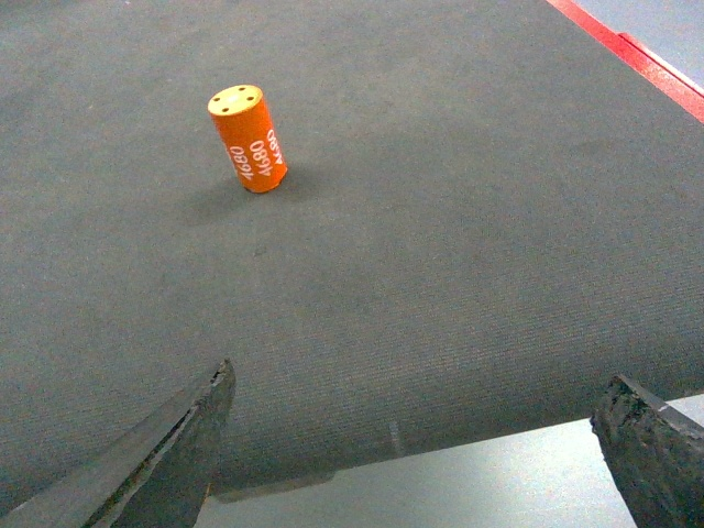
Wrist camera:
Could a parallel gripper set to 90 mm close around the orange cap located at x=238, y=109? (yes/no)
Yes
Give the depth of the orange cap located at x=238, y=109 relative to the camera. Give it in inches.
The orange cap located at x=238, y=109 sits about 12.9 in away.
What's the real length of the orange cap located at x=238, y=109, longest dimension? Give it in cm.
I make the orange cap located at x=238, y=109 about 8.5 cm.
